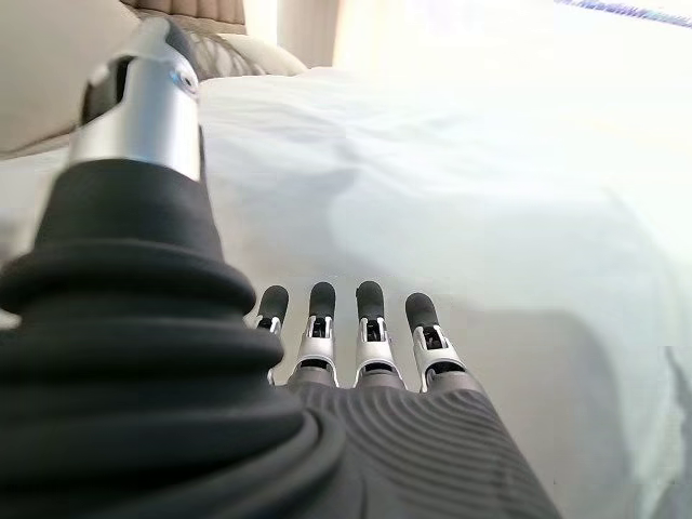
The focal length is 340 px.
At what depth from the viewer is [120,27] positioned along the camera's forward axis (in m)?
0.787

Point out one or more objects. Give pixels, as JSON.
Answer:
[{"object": "white duvet", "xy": [464, 195]}]

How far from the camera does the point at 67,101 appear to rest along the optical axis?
54.7cm
